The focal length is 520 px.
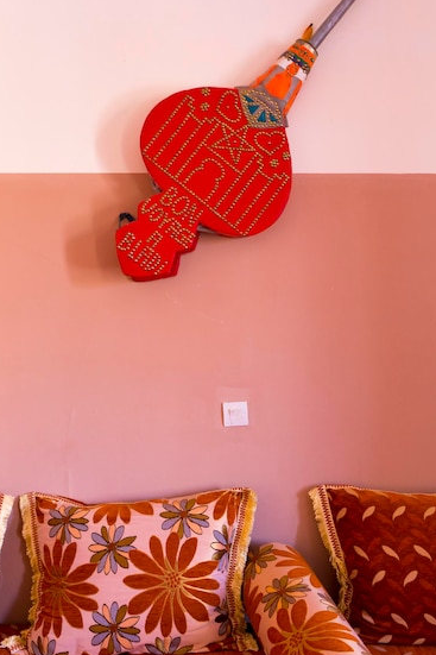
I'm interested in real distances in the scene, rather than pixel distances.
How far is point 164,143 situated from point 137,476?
1.10 metres

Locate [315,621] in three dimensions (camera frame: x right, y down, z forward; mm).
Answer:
(240, 723, 1258)

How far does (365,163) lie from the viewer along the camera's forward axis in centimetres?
179

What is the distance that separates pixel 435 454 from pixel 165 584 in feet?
3.22

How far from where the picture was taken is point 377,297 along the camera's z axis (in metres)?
1.78

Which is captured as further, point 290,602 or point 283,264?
point 283,264

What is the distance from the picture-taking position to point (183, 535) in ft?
5.11

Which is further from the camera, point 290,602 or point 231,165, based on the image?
point 231,165

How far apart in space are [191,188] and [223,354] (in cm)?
56

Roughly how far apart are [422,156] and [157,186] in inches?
35.9

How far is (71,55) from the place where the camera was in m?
1.78

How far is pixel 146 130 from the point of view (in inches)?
66.5

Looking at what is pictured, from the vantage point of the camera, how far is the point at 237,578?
5.11ft

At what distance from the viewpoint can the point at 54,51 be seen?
5.81ft

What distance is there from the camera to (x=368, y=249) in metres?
1.79

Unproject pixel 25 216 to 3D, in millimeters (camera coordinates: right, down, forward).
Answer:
(-652, -374, 1769)

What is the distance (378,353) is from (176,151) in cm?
95

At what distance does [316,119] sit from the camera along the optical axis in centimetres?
179

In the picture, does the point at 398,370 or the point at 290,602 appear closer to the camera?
the point at 290,602

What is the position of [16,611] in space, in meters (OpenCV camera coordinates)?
(-0.66, 0.93, 1.68)

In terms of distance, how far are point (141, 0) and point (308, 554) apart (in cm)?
195
